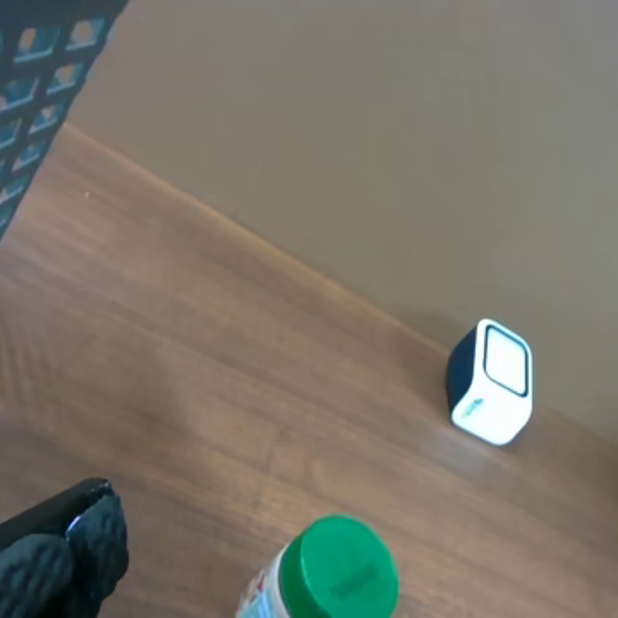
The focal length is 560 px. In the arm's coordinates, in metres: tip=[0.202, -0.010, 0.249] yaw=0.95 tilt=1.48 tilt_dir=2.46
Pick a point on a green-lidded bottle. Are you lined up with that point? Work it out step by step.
Green-lidded bottle: pixel (330, 575)
Spot straight below the gripper: below the picture
Error right in the picture ≈ 0.050 m
Error up in the picture ≈ 0.062 m
Picture right, in the arm's axes = (cos(yaw), sin(yaw)) = (cos(0.95), sin(0.95)) = (0.582, 0.813)
Picture up, in the arm's axes = (-sin(yaw), cos(yaw)) = (-0.813, 0.582)
Move = error right * picture right + error up * picture up = 0.050 * (0.582, 0.813) + 0.062 * (-0.813, 0.582) = (-0.021, 0.077) m
Target = tip + move = (0.202, -0.010) + (-0.021, 0.077) = (0.181, 0.067) m
Length of the move = sqrt((-0.021)^2 + 0.077^2) = 0.080 m
Lined up (within 0.02 m)? 0.080 >= 0.02, so no
